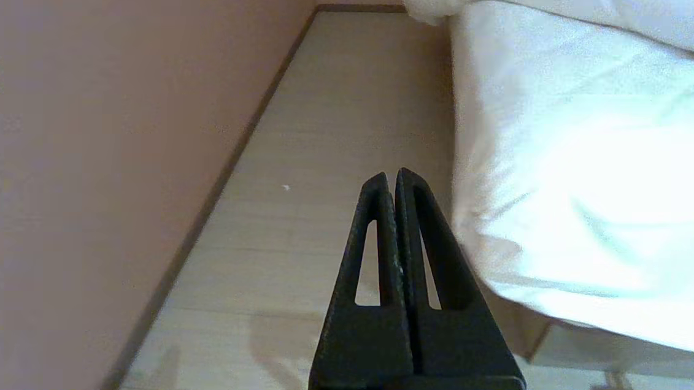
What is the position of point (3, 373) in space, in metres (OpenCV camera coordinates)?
(-0.516, 0.268, 0.611)

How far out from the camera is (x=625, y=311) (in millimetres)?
567

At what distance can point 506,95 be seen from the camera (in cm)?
59.7

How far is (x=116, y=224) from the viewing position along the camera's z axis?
2.739 feet

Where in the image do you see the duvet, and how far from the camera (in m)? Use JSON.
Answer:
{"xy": [578, 2], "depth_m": 0.727}

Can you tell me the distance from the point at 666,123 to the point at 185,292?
3.339 feet

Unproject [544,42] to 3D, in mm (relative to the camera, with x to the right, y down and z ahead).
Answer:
(346, -268, 696)

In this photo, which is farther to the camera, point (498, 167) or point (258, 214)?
point (258, 214)

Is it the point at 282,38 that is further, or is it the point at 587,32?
the point at 282,38

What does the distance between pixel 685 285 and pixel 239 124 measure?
1.257 meters

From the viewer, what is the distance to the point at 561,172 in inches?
19.17

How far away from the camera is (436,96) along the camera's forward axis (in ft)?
5.307

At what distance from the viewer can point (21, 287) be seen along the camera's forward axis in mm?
631

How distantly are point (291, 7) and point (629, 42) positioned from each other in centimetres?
154.5

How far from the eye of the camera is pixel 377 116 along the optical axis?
1531 mm

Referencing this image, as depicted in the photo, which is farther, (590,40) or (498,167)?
(590,40)

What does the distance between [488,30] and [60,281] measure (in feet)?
2.980

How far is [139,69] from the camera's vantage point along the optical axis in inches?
34.43
